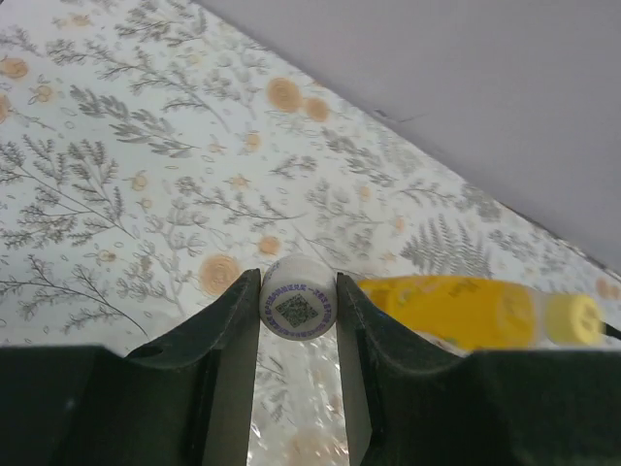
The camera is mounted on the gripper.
Looking at this photo, is the spot at pixel (324,124) or the spot at pixel (469,249) farther from where the picture was taken?
The spot at pixel (469,249).

From the camera's point of view, is the spot at pixel (406,209) or the spot at pixel (280,183) farther away?
The spot at pixel (406,209).

In the actual world, the spot at pixel (353,102) is how far from the spot at pixel (469,249)? (in inches) No need to be exact.
10 in.

